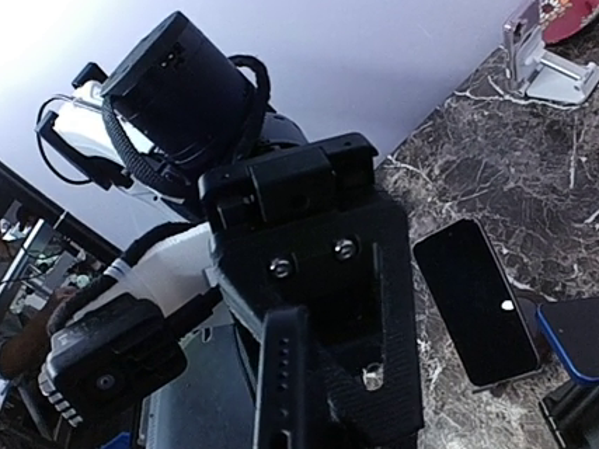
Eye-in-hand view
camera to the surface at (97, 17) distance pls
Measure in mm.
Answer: 680 millimetres
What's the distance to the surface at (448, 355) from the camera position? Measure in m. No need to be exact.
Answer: 0.46 metres
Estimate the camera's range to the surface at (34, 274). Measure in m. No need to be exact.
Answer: 0.95 metres
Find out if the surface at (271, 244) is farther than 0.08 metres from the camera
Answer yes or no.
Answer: yes
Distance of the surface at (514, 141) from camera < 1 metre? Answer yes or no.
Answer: yes
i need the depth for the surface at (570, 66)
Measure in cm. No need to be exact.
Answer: 52 centimetres
